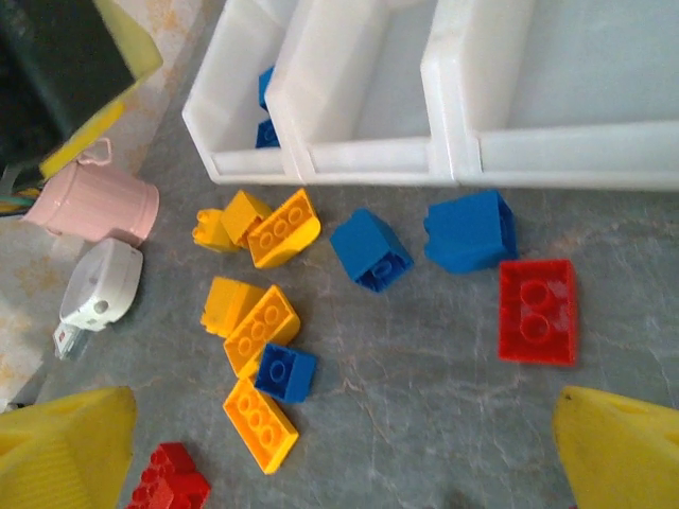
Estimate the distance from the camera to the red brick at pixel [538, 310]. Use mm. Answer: 194
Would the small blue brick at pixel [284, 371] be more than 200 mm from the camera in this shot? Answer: yes
